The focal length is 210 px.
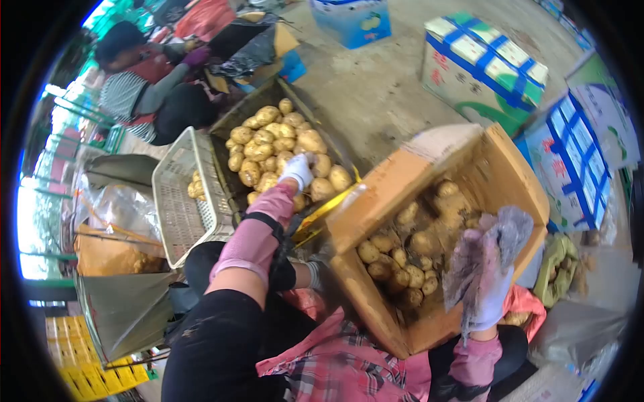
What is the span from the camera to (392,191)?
39.0cm

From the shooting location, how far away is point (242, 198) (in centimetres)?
72.2

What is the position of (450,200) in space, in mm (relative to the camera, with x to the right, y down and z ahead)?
(436, -60, 664)

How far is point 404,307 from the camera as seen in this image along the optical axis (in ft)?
1.863

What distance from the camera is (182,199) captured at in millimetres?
884

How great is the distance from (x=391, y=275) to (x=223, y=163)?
0.724 meters

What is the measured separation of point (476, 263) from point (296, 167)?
17.94 inches

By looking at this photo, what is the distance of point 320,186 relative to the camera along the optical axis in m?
0.604

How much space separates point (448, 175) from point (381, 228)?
0.327 metres

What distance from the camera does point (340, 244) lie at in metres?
0.404

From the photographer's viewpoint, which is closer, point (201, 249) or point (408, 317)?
point (201, 249)

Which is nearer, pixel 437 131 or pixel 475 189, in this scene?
pixel 437 131

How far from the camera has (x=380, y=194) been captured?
0.407 metres

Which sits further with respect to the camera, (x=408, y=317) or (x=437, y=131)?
(x=408, y=317)

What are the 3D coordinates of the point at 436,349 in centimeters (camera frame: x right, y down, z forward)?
(22.4, 28.4, 33.0)

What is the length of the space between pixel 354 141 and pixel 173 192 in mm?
931

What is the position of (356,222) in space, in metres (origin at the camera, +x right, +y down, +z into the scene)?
(0.049, 0.011, 0.405)

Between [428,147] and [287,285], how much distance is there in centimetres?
49.9

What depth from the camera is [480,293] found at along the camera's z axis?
19.9 centimetres

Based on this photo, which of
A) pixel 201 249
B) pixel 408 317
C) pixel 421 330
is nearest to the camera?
pixel 201 249

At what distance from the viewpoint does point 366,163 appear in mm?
766

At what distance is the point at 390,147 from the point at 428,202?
0.259 meters

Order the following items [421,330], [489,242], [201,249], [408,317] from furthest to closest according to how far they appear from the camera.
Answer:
1. [408,317]
2. [421,330]
3. [201,249]
4. [489,242]
